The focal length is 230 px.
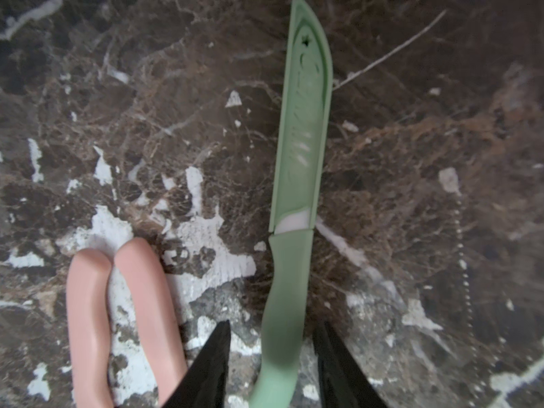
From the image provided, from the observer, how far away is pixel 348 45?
0.306ft

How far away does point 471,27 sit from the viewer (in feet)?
0.289

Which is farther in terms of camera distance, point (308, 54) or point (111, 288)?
point (111, 288)

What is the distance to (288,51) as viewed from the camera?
90mm

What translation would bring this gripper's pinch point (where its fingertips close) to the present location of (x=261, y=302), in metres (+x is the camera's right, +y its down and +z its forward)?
(-0.005, -0.007, 0.015)

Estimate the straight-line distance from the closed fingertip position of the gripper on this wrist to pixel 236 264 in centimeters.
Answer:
3.3

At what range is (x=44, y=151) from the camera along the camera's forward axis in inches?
4.48

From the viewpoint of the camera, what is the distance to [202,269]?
0.111 meters

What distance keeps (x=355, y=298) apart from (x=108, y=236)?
4.87 inches

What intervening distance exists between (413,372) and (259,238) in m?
0.092

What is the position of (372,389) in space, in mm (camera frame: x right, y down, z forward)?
(27, 47, 61)

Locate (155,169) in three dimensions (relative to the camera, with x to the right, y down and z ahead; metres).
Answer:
(-0.055, -0.015, 0.108)

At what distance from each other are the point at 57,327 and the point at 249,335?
10.8cm

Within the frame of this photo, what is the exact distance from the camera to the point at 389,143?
96 mm

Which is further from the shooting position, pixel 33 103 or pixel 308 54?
pixel 33 103

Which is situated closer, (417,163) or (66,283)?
(417,163)

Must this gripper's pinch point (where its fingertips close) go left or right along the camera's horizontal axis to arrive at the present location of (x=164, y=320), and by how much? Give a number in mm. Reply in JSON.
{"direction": "left", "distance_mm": 52}

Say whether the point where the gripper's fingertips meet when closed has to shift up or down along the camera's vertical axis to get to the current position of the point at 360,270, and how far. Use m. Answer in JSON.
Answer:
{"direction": "up", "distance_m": 0.023}

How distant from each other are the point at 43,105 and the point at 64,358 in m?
0.127

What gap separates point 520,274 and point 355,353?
3.02 inches

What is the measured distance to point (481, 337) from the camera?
0.331 ft

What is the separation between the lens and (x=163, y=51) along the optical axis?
0.102 meters

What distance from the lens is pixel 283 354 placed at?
100 mm

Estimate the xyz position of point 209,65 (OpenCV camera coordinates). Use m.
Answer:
(-0.028, -0.057, 0.100)

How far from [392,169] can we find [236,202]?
0.069 metres
